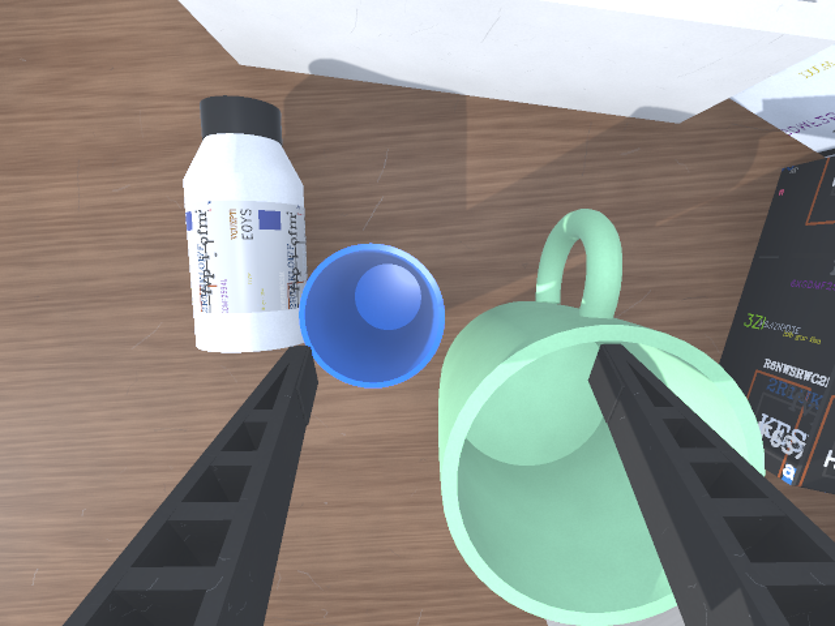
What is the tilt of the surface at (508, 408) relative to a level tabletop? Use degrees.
0 degrees
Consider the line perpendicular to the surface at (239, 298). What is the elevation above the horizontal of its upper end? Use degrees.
80 degrees
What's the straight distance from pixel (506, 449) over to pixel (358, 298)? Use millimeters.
101mm
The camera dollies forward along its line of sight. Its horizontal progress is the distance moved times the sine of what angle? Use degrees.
8 degrees
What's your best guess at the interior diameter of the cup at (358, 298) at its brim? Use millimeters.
42mm
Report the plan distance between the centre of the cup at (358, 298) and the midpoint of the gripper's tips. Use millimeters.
26mm
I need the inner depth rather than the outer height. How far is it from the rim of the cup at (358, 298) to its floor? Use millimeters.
64mm
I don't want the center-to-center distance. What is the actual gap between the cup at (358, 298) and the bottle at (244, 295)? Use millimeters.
14mm
